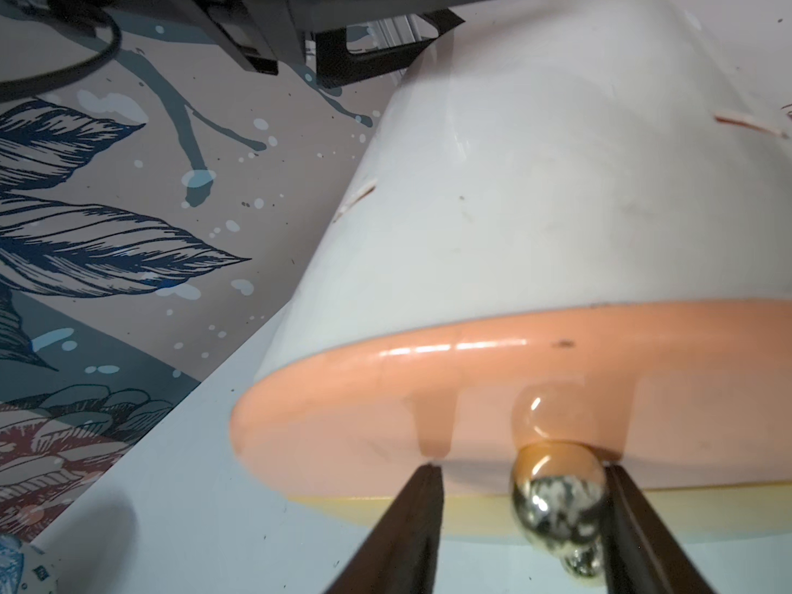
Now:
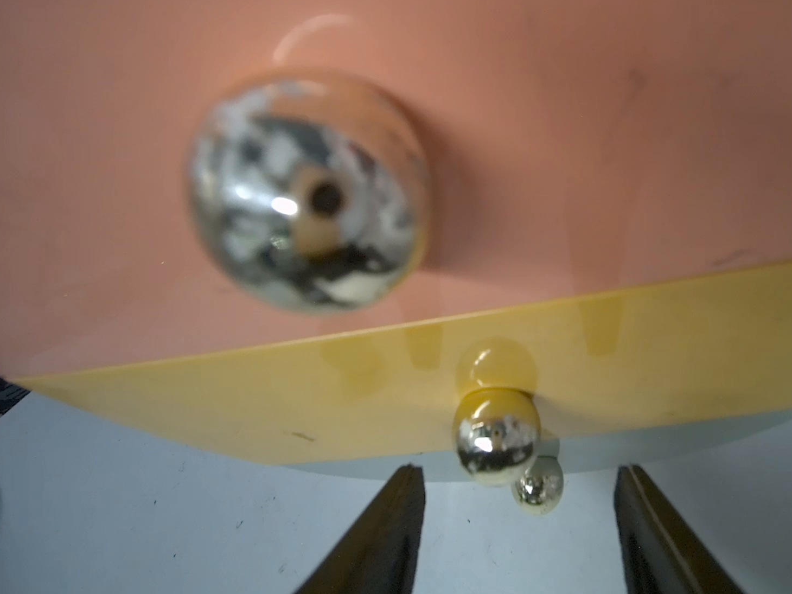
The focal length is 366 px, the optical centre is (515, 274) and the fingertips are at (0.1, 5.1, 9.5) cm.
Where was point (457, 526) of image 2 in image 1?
[520, 583]
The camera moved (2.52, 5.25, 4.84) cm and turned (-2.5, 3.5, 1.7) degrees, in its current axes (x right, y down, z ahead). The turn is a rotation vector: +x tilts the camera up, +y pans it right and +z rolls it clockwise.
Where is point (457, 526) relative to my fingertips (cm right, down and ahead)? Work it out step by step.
Same point in image 1: (520, 583)
Lens distortion: small
With the camera's turn undone = (520, 583) rotated by (2.5, -3.5, -1.7) degrees = (506, 557)
Shift in x = 506 - 457 = 49 px
Pixels from centre = 506 - 515 = -9 px
Depth = (focal length * move right - pixels from centre * move ahead) / shift = (366 * 2.52 - (-9) * 4.84) / 49 = (922.32 - (-43.56)) / 49 = 965.88 / 49 = 19.7 cm
Right of the camera ≈ -3.1 cm
Down from the camera ≈ 12.7 cm
Offset = (right, down, depth) - fingertips = (-3.1, 12.7, 19.7) - (0.1, 5.1, 9.5) = (-3.2, 7.6, 10.2) cm
Between the fingers? no
